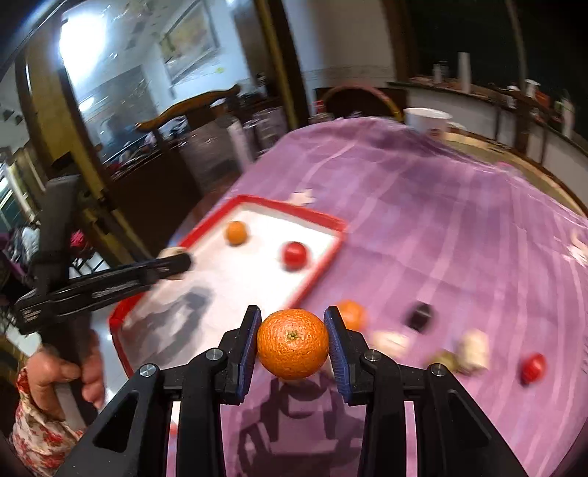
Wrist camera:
What depth would a depth sensor at the camera report for pixel (262, 332)? Use mm. Leave out the unit.

100

What depth would a depth sensor at the camera report for pixel (409, 98)? Use mm. Leave out the unit.

1113

What depth would a depth sensor at the camera report for pixel (433, 236)? Use mm. Leave out the unit.

250

What depth would a depth sensor at the camera report for pixel (268, 142)? Use mm. Leave out the unit.

586

What depth would a depth sensor at the camera report for pixel (247, 439)? Use mm. Leave out the unit.

142

What depth would a depth sensor at the camera report for pixel (306, 151)? Use mm. Leave out the unit.

422

Estimate, in the real 3D scene, the distance from pixel (247, 439) to pixel (306, 151). Use mm. Leave out the unit.

466

Please compute the straight-line distance between pixel (433, 236) and pixel (262, 332). Use mm. Leave out the unit.

255

